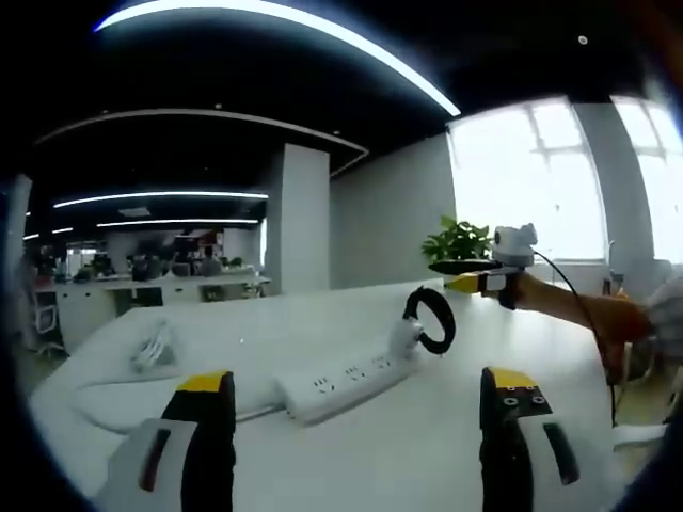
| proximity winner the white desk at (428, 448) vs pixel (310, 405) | The white desk at (428, 448). |
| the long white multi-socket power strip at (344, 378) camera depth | 24 cm. |
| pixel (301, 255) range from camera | 291 cm. |
